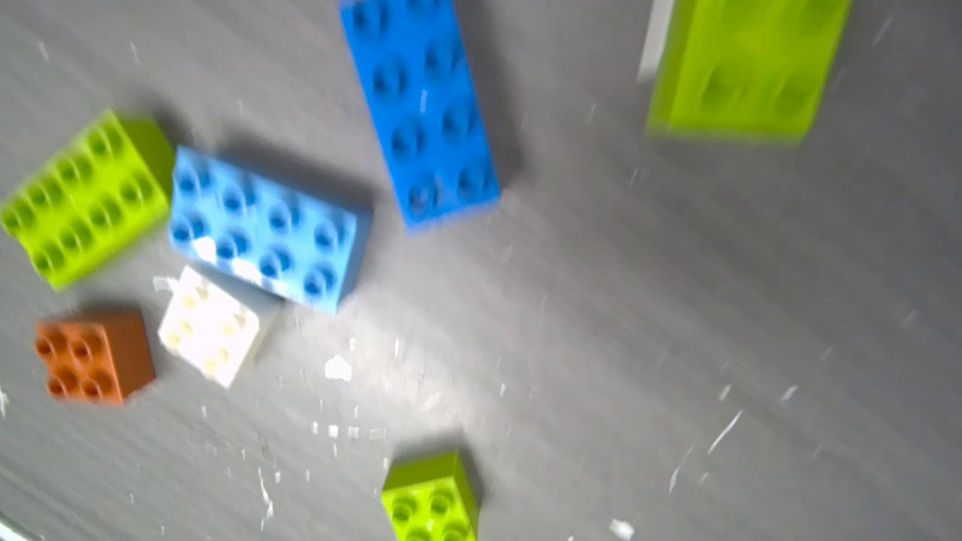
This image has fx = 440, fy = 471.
1. If air were blown at the white square brick seen at (212, 328) from the outside inward toward the photo's middle, which way would the white square brick seen at (212, 328) be pushed, right or left?
A. left
B. right
B. right
2. Which side of the blue brick seen at (401, 25), right or left in the camera view, faces away from the lime green oblong lego brick seen at (94, 197)?
A. right
B. left
A. right
3. If the image were flipped top-to-bottom, would the blue brick seen at (401, 25) lie to the right or left of the lime green oblong lego brick seen at (94, 197)?
A. left
B. right
B. right
4. Suppose the white square brick seen at (212, 328) gets flicked horizontally so it crosses the whole picture before leaving. Does it go right or left?
A. right
B. left
A. right
